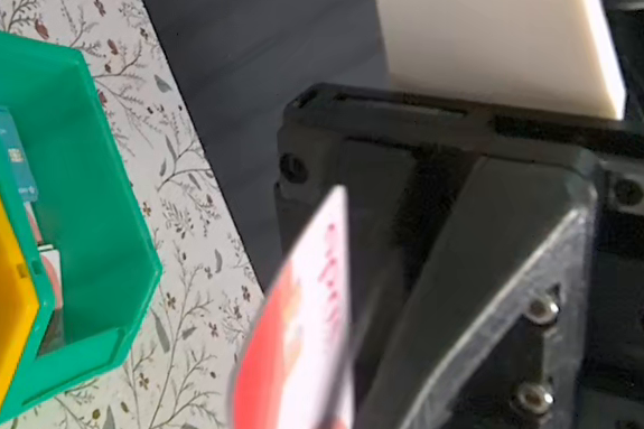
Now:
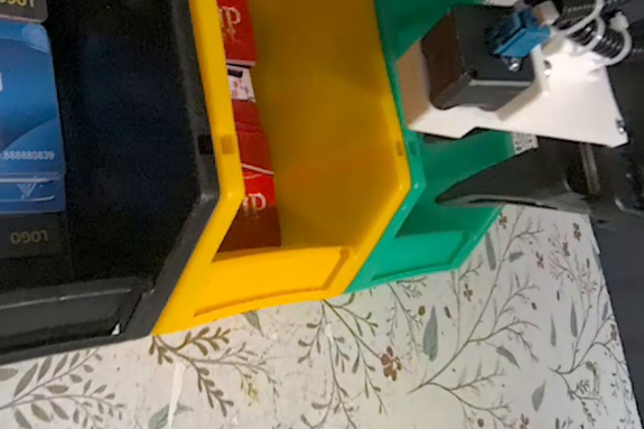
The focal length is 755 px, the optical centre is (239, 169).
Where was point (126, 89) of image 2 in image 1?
out of view
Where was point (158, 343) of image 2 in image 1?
out of view
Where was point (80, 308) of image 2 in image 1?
out of view
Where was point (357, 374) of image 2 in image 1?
out of view
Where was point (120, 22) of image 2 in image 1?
out of view
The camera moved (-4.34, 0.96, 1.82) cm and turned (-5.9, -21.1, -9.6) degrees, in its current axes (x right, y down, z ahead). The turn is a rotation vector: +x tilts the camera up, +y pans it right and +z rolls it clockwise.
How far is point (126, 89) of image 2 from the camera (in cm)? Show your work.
In image 1: out of view, so can't triangulate
Estimated depth ≈ 27.0 cm
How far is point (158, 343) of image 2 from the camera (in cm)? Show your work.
In image 1: out of view, so can't triangulate
Estimated depth ≈ 31.6 cm
